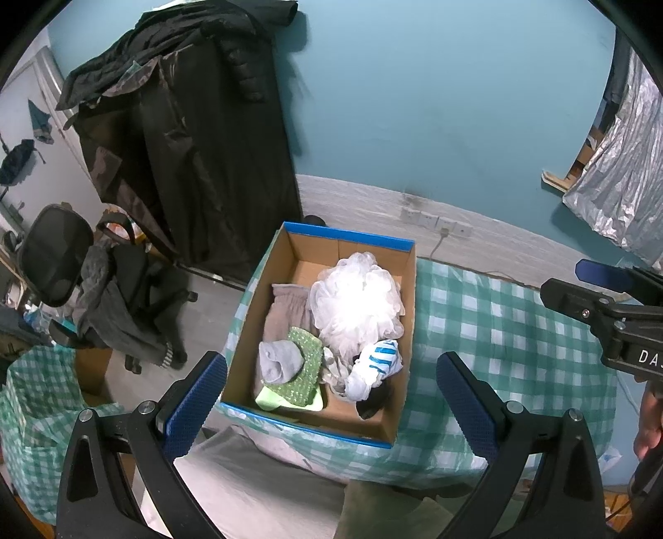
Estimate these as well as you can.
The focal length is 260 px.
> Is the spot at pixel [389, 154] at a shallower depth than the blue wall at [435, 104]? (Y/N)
N
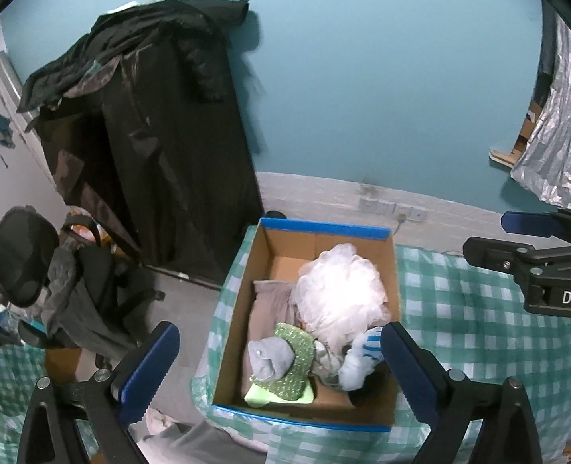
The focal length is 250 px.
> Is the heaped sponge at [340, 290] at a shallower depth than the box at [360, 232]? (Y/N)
Y
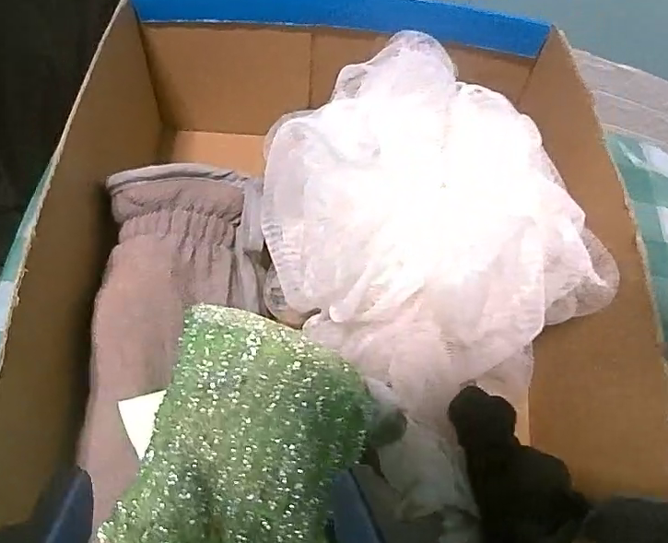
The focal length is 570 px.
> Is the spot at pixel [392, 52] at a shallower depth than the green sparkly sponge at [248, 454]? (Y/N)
N
